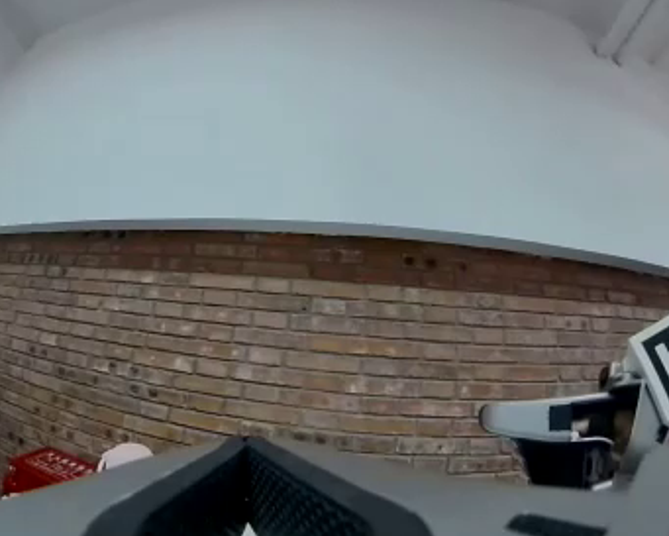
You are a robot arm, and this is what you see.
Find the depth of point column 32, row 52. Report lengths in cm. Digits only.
117
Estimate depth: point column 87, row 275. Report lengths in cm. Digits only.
89
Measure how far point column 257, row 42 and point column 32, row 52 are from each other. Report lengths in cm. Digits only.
191
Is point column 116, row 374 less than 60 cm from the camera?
Nope
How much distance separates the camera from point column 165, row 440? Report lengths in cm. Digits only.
76
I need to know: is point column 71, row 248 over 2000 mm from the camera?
Nope
